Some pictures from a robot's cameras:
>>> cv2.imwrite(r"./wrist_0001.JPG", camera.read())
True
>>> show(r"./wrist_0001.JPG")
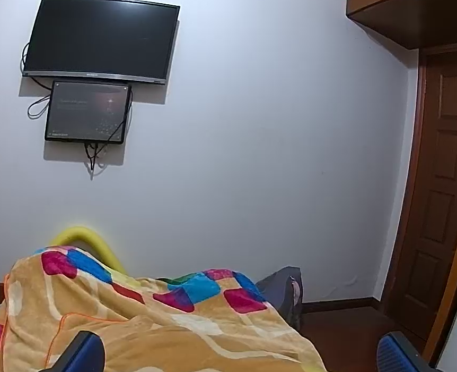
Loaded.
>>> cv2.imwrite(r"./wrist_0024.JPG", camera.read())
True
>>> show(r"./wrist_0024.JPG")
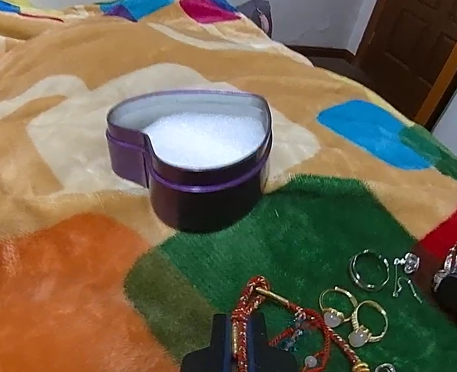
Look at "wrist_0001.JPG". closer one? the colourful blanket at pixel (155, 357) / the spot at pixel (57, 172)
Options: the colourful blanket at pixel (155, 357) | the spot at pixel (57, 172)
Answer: the colourful blanket at pixel (155, 357)
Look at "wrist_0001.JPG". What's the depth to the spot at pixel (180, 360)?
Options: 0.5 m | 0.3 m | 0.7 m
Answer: 0.5 m
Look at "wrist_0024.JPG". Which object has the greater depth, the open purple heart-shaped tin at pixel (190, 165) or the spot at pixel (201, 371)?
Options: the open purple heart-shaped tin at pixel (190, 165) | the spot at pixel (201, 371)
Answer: the open purple heart-shaped tin at pixel (190, 165)
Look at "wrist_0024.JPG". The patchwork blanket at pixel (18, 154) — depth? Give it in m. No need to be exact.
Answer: 0.2 m
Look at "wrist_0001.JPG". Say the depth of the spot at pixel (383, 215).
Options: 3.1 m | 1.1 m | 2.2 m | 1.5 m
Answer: 2.2 m
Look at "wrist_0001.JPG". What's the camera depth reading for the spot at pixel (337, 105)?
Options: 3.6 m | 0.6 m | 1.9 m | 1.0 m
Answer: 1.9 m
